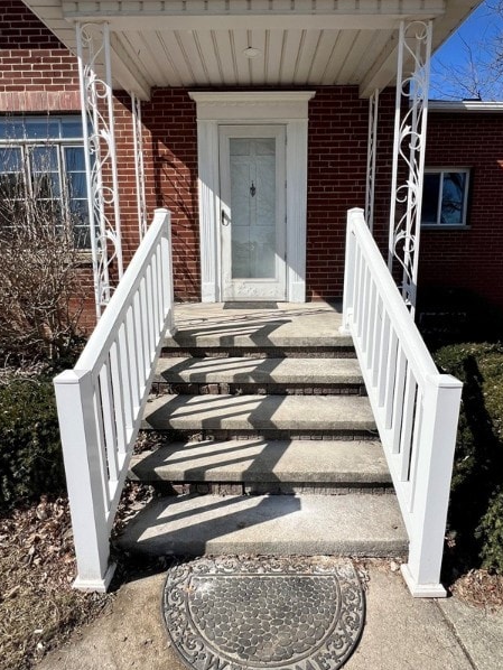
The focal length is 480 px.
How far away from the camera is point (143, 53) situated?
4262 millimetres

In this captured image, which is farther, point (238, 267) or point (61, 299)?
point (238, 267)

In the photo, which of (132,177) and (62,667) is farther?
(132,177)

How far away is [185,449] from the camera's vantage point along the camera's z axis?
3.30 m

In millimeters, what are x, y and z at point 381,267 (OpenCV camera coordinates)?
(881, -462, 3209)

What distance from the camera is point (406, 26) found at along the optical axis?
338 cm

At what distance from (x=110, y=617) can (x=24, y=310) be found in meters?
3.23

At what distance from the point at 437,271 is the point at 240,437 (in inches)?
199

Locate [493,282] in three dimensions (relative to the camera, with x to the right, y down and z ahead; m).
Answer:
(3.73, -0.81, 7.26)

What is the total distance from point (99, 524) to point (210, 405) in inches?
52.1

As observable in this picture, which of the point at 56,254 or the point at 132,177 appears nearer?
the point at 56,254

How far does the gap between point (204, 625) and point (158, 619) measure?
22 centimetres

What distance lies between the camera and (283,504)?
2.94 meters

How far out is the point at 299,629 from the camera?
7.30ft

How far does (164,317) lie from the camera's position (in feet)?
13.2

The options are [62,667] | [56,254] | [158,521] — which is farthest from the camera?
[56,254]

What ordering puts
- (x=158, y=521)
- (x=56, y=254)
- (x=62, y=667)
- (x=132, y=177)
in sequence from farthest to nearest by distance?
(x=132, y=177) > (x=56, y=254) > (x=158, y=521) > (x=62, y=667)

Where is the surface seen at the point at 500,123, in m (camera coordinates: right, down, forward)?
(3.60, -3.06, 6.73)

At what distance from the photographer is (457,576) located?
2514mm

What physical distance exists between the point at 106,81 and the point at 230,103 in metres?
2.01

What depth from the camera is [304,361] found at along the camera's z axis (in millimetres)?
3977

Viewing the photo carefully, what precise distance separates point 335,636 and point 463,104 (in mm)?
6737

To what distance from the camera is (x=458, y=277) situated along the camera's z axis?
23.7 feet
